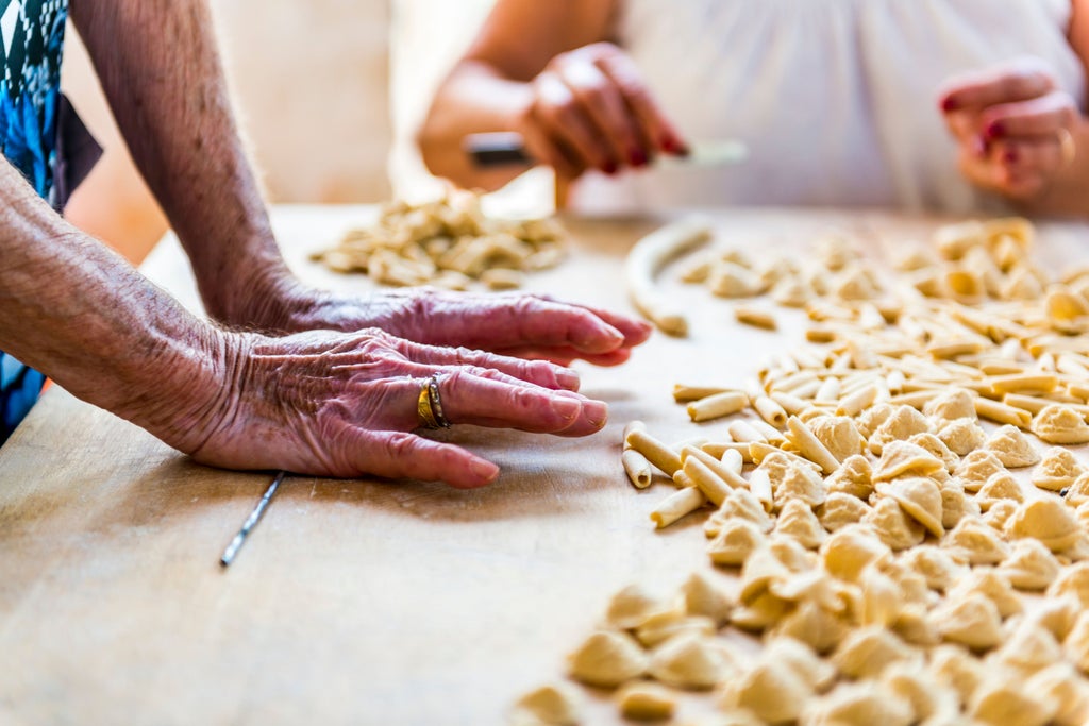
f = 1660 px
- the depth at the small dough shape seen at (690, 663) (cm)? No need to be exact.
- 59 centimeters
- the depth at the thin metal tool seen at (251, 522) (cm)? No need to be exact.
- 67 centimeters
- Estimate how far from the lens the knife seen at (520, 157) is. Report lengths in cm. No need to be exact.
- 109 centimeters
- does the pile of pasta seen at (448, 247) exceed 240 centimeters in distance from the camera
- nope
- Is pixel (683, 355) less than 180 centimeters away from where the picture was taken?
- yep
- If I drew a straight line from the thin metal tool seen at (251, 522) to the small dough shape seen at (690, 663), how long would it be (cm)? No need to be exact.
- 19 centimeters
